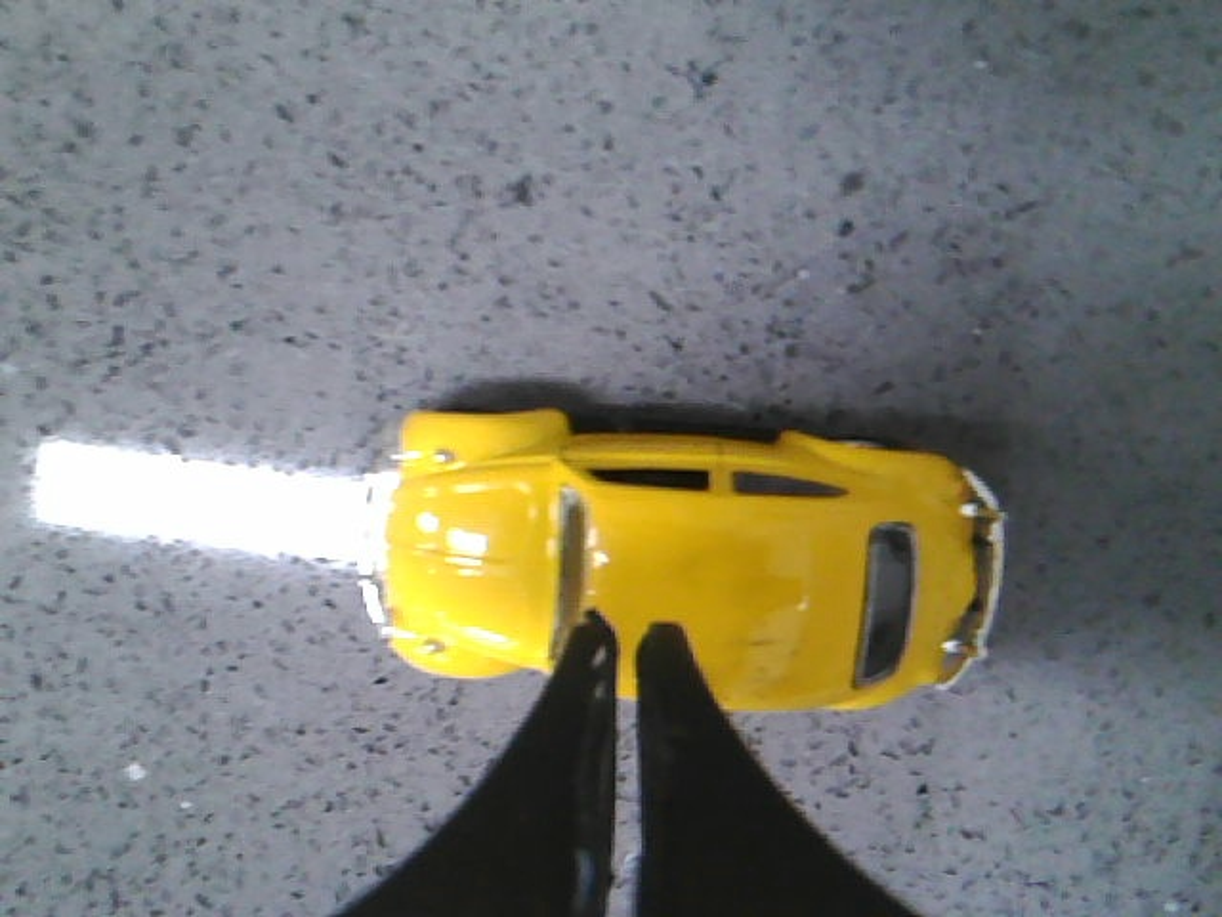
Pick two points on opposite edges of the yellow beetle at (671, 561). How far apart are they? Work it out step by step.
Physical size: about 10.9 cm
Opposite edges: (372, 534), (997, 591)
Apparent size = sqrt((997 - 372)^2 + (591 - 534)^2) = 628 px
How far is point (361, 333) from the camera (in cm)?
17.9
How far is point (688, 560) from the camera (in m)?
0.142
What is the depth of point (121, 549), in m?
0.188
